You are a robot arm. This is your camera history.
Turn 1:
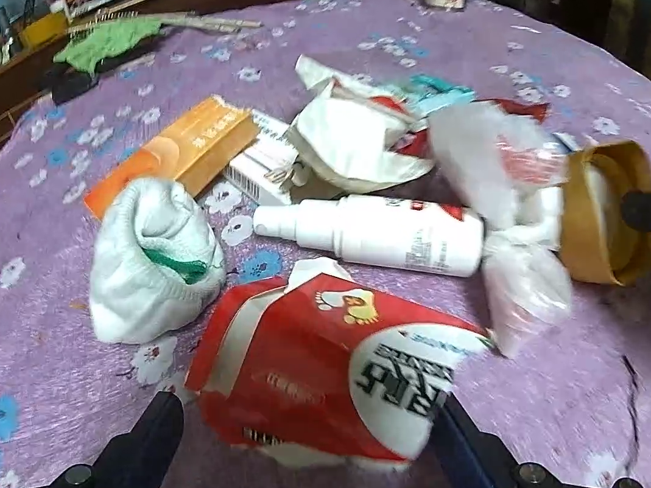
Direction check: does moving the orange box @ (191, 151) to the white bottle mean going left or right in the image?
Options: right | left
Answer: right
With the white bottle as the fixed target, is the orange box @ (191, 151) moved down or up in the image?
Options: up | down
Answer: down
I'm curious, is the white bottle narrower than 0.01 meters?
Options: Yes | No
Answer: No
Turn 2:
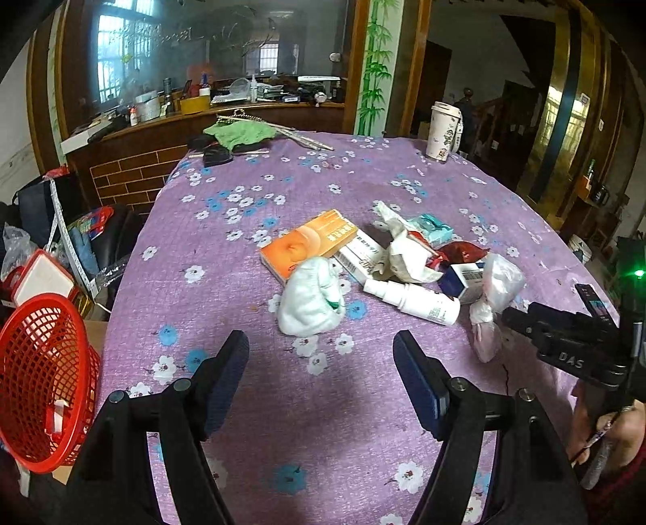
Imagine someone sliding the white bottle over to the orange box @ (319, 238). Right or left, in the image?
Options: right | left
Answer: left
